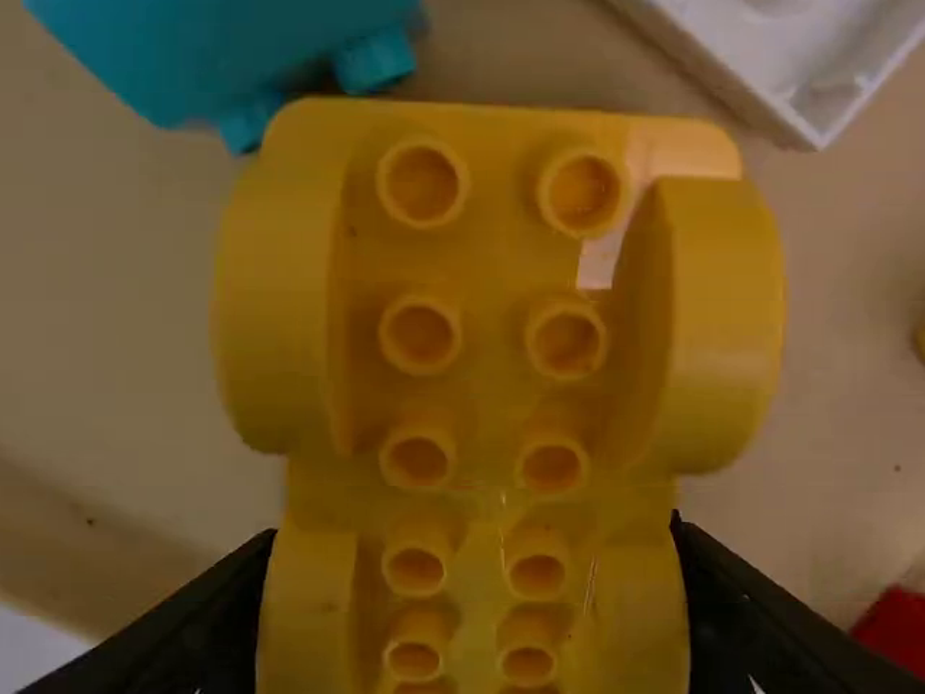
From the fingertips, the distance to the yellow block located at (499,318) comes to 5 cm.
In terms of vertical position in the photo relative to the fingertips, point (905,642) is further down.
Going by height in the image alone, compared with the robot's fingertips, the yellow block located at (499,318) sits higher.
